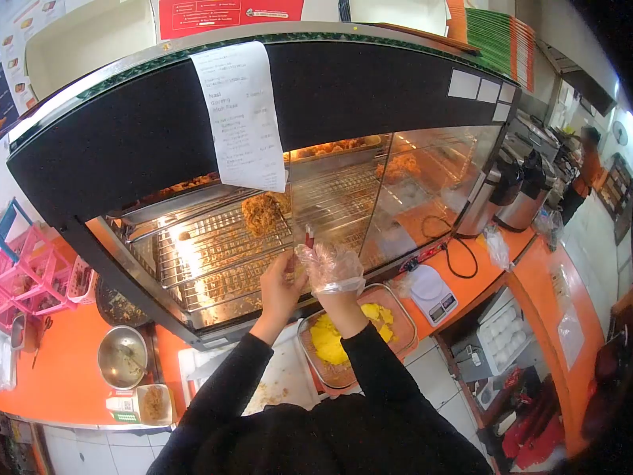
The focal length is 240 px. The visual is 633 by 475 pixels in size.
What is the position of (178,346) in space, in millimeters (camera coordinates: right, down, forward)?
(-417, 345, 614)

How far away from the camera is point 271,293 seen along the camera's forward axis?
1.297 feet

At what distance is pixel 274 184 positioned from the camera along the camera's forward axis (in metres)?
0.208

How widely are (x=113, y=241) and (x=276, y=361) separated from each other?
486 millimetres

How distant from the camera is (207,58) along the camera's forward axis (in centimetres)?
12.7

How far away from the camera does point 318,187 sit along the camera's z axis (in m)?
0.817

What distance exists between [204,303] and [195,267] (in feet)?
0.369

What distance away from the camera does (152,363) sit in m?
0.515

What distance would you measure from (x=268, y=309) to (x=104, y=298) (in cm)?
66.1

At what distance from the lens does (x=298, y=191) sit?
799 mm

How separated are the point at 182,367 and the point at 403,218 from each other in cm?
87.0

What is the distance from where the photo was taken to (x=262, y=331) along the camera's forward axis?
0.385 m

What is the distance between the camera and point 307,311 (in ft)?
2.135

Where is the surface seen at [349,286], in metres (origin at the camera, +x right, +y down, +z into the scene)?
(0.051, 0.073, 0.361)

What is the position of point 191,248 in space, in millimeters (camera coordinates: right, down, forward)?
(-348, 33, 616)

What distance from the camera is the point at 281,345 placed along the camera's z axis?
1.979 ft

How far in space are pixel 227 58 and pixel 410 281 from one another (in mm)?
714
